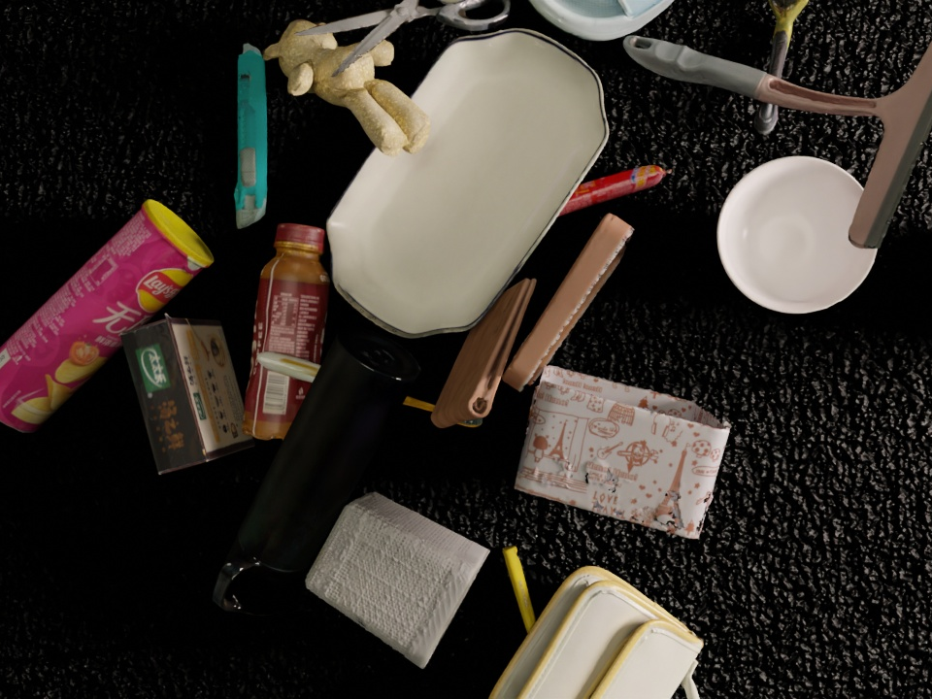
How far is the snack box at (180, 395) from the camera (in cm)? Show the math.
Edge pixels: (164, 317), (204, 463)
Real span ≈ 11.9 cm
Span in pixels = √((204 - 164)² + (463 - 317)²) = 151 px
Focal length ≈ 890 px
Distance = focal length × real span / span in pixels = 890 × 11.9 / 151 = 70.1 cm
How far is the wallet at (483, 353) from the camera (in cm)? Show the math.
Edge pixels: (520, 281), (456, 425)
Real span ≈ 12.1 cm
Span in pixels = √((520 - 456)² + (425 - 281)²) = 158 px
Distance = focal length × real span / span in pixels = 890 × 12.1 / 158 = 68.2 cm
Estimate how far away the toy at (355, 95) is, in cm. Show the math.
Edge pixels: (270, 45), (424, 143)
Real span ≈ 14.6 cm
Span in pixels = √((424 - 270)² + (143 - 45)²) = 183 px
Distance = focal length × real span / span in pixels = 890 × 14.6 / 183 = 71.0 cm
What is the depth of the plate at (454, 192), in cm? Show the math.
Edge pixels: (561, 44), (366, 319)
Real span ≈ 27.2 cm
Span in pixels = √((561 - 366)² + (319 - 44)²) = 337 px
Distance = focal length × real span / span in pixels = 890 × 27.2 / 337 = 71.8 cm
